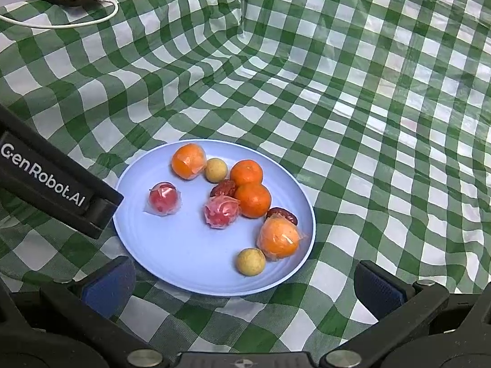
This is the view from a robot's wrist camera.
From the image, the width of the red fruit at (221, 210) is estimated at 3.4cm.
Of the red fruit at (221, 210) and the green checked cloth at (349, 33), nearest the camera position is the red fruit.
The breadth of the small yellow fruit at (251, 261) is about 2.5cm.
